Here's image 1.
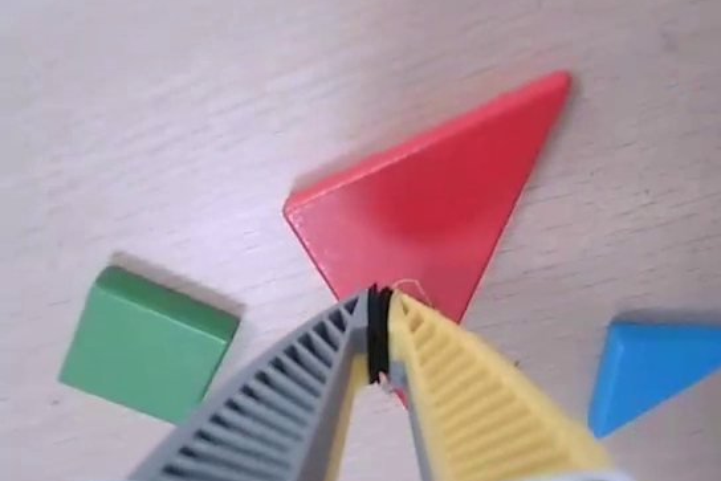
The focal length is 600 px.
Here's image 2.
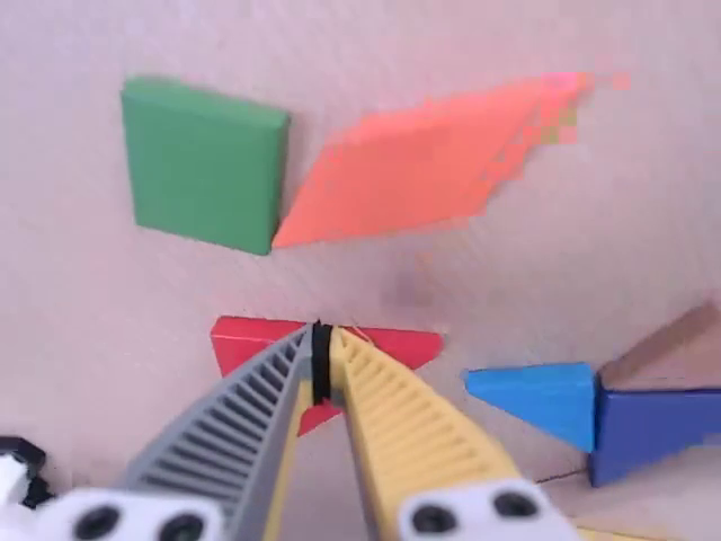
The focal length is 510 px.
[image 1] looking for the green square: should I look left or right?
left
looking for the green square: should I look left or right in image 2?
left
